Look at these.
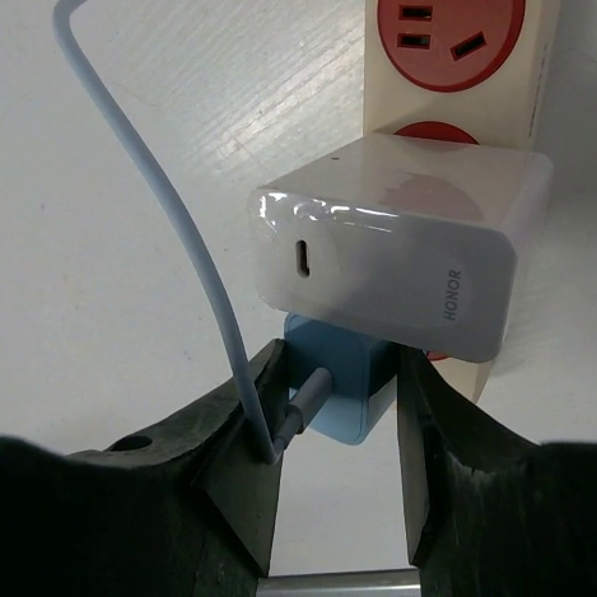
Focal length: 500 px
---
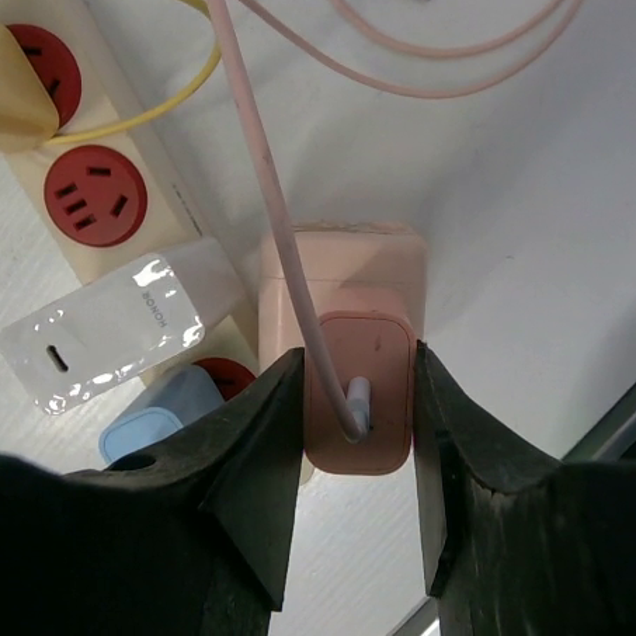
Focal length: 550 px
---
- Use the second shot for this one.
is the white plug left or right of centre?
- Left.
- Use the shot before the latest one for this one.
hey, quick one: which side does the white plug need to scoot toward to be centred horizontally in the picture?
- Left.
